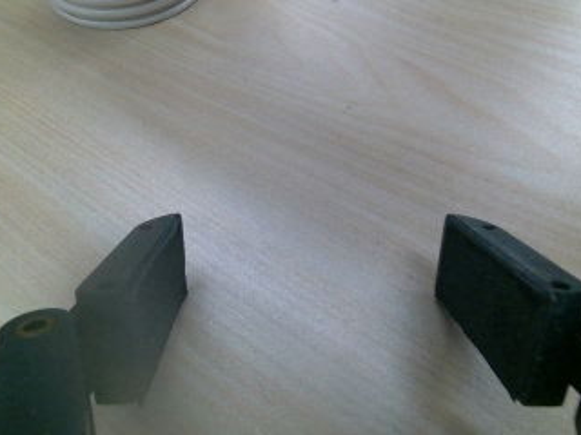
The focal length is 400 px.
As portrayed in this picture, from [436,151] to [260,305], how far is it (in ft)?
0.25

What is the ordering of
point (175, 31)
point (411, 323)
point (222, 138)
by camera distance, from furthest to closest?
1. point (175, 31)
2. point (222, 138)
3. point (411, 323)

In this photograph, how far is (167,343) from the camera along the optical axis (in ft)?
0.32

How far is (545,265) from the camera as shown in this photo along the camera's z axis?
0.231 ft

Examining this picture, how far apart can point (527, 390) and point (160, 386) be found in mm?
77

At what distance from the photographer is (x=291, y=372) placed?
96mm

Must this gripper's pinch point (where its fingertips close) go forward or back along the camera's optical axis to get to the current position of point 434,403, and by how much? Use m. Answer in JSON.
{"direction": "back", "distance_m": 0.019}

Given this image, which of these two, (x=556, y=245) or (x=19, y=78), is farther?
(x=19, y=78)

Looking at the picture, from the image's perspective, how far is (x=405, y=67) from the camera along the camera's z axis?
15.1cm

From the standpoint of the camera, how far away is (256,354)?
0.10 meters

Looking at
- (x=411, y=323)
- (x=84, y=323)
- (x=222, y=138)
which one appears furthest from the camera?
(x=222, y=138)

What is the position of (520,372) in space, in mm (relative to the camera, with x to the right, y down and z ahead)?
(39, 27, 69)

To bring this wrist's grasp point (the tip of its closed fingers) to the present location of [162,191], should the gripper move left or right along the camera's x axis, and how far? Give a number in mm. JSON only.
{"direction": "left", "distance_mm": 45}

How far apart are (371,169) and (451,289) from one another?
4.8cm

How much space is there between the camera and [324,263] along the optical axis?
0.363 ft

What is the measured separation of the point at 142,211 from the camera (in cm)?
11.8

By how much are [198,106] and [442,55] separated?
9.6cm

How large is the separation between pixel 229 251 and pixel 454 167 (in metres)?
0.08

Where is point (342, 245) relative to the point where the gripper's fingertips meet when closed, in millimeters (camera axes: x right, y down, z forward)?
(10, 2, 1)

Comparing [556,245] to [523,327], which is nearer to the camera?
[523,327]

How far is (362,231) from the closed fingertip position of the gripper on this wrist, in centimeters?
1.6

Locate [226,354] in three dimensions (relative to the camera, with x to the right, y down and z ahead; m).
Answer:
(-0.016, 0.034, 0.098)

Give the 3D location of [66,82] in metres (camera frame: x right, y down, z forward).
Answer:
(-0.084, -0.051, 0.144)

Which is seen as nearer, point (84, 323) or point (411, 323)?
point (84, 323)

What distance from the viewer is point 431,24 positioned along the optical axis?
0.17m

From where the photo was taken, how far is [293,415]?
91mm

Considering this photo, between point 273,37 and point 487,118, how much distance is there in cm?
8.7
